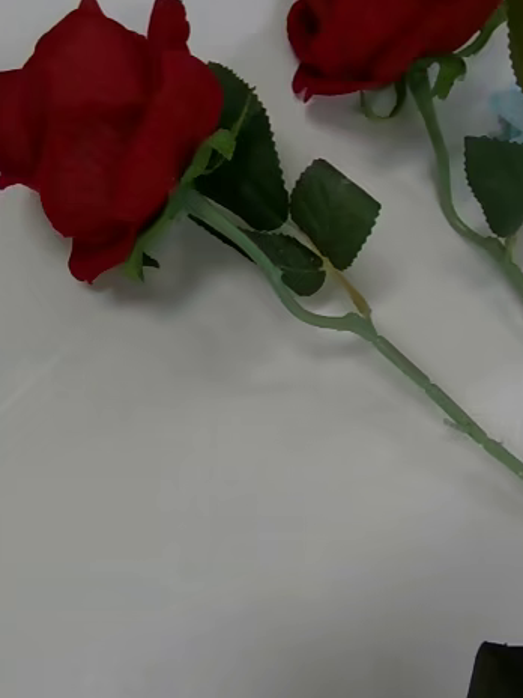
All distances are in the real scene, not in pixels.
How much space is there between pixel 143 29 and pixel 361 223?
0.132 metres

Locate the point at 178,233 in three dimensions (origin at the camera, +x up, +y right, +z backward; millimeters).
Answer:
(46, -34, -237)

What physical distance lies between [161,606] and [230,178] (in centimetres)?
16.3

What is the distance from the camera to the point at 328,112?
10.21 inches

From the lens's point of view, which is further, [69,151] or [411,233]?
[411,233]

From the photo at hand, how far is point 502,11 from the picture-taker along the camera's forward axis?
23.3cm

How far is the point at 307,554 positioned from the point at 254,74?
0.657 feet

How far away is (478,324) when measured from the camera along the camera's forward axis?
26.1cm

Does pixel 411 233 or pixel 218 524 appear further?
pixel 411 233

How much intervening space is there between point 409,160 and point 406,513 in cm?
15.2

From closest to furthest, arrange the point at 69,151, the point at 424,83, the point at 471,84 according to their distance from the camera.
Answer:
the point at 69,151, the point at 424,83, the point at 471,84

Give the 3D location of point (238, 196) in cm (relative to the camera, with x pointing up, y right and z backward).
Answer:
(5.8, -0.9, -22.6)

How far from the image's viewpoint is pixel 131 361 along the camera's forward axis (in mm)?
226

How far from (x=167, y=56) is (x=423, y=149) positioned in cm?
13.8

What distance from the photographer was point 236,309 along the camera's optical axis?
0.238 m

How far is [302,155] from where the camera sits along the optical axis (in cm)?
25.4

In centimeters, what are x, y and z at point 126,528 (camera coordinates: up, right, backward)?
(-6.8, -5.0, -21.7)

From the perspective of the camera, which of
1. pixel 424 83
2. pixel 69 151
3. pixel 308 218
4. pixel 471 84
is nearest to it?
pixel 69 151

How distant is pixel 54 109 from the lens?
0.564 ft

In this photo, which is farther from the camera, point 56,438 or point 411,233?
point 411,233

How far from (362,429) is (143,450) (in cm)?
8.9

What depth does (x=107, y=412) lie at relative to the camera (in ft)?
0.725

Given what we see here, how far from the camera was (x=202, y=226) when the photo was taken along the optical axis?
9.31 inches
